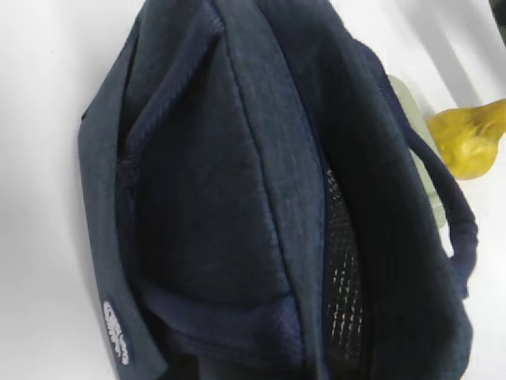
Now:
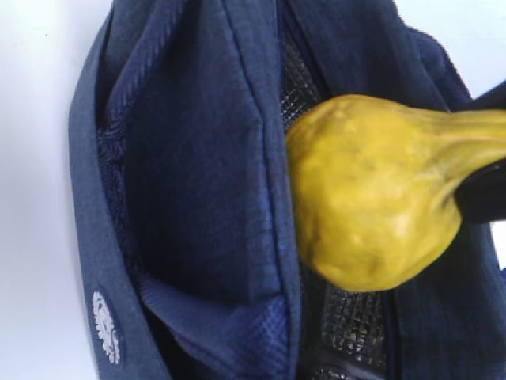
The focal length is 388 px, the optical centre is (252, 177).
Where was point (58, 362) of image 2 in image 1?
[70, 348]
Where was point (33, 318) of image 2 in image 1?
[47, 308]
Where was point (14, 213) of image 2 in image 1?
[27, 212]
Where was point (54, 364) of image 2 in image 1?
[66, 349]
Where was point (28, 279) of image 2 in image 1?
[41, 272]
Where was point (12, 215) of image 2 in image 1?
[25, 214]
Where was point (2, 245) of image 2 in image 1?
[17, 242]
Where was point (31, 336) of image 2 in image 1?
[45, 323]
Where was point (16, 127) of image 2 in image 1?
[26, 134]
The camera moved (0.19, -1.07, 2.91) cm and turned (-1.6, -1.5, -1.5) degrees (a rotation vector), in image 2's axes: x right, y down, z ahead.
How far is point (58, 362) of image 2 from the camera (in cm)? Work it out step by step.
Same point in image 1: (70, 348)
Lens distortion: small
Without the rotation = (70, 348) rotated by (1.6, 1.5, 1.5) degrees = (80, 329)
Disparity in y = 329 − 362 = -33 px
Pixels from centre = 329 − 177 = 152 px
Depth = (focal length × move down − pixels from centre × move ahead) / disparity = (388 × (-1.07) − 152 × 2.91) / (-33) = (-415.16 − 442.32) / (-33) = -857.48 / (-33) = 26.0 cm
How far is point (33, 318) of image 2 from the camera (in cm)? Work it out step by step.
Same point in image 1: (47, 308)
Lens distortion: small
Without the rotation = (47, 308) rotated by (1.6, 1.5, 1.5) degrees = (58, 289)
Disparity in y = 289 − 318 = -29 px
Pixels from centre = 289 − 177 = 112 px
Depth = (focal length × move down − pixels from centre × move ahead) / disparity = (388 × (-1.07) − 112 × 2.91) / (-29) = (-415.16 − 325.92) / (-29) = -741.08 / (-29) = 25.6 cm
